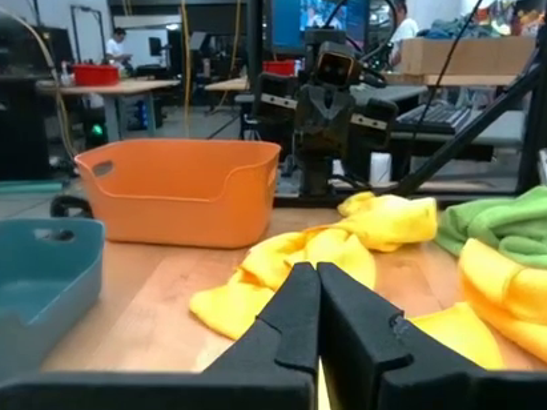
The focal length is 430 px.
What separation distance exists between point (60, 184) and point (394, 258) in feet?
12.578

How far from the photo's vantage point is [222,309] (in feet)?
1.393

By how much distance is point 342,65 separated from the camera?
572 millimetres

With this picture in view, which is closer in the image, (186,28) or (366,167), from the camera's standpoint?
(366,167)

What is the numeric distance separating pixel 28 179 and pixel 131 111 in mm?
1387

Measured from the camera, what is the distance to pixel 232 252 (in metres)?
0.584

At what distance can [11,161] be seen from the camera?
12.668 ft

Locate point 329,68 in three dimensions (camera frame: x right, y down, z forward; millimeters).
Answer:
(75, -182, 579)

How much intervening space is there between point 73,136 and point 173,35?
5.965 feet

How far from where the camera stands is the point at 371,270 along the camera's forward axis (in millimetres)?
459

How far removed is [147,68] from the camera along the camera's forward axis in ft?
16.924

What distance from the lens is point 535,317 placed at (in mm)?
368

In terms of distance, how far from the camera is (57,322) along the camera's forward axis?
14.94 inches

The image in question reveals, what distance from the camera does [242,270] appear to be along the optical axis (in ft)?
1.545

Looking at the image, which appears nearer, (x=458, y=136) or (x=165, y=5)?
(x=458, y=136)

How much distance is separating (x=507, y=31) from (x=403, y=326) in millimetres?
3051

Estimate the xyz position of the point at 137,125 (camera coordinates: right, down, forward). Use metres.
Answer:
(-1.536, -0.893, 4.910)

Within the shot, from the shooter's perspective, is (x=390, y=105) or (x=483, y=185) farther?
(x=483, y=185)

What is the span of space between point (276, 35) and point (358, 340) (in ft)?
3.921

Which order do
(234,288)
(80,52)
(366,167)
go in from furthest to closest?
(80,52)
(366,167)
(234,288)

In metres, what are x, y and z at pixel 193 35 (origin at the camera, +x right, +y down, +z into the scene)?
(-0.960, -2.037, 5.231)

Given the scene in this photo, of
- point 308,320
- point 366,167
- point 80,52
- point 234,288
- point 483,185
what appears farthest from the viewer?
point 80,52

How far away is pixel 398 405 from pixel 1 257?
1.748 feet
